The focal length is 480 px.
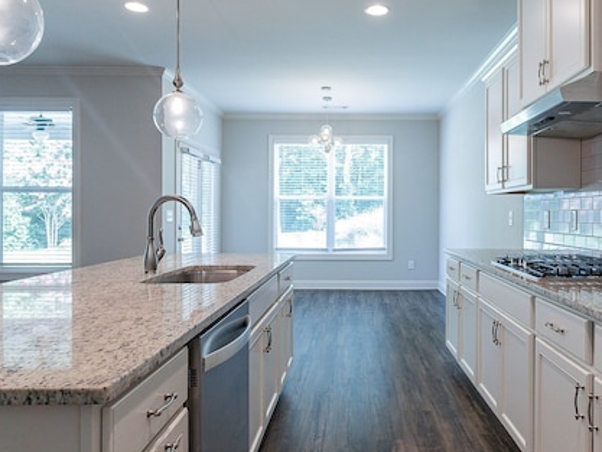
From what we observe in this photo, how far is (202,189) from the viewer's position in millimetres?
6544

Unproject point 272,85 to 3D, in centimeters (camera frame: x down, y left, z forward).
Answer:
(-162, 31, 559)

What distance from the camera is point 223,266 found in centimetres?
289

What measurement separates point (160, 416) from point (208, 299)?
57 centimetres

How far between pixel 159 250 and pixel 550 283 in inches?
77.2

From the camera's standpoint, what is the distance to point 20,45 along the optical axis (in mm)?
1713

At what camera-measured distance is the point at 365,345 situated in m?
4.23

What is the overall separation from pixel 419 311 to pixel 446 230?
142cm

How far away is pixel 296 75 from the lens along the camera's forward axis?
5.12 m

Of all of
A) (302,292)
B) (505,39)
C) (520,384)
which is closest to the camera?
(520,384)

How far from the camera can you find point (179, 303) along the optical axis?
1.64 meters

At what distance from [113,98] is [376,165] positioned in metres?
3.64

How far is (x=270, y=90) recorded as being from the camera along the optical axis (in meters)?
5.79

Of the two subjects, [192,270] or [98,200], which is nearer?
[192,270]

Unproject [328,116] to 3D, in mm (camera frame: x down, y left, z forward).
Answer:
(-1637, -431, 7091)

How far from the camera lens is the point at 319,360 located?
3.88 m

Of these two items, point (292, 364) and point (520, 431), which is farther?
point (292, 364)

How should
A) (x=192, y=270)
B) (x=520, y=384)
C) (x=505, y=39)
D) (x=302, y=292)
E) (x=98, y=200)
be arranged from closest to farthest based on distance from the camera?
(x=520, y=384)
(x=192, y=270)
(x=505, y=39)
(x=98, y=200)
(x=302, y=292)

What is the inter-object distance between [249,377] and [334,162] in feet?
17.9

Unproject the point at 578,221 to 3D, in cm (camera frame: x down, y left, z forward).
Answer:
(-3, -168, 270)

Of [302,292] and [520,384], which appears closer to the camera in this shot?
[520,384]

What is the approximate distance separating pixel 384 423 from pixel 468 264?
1.09 metres

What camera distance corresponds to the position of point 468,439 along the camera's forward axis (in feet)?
8.08
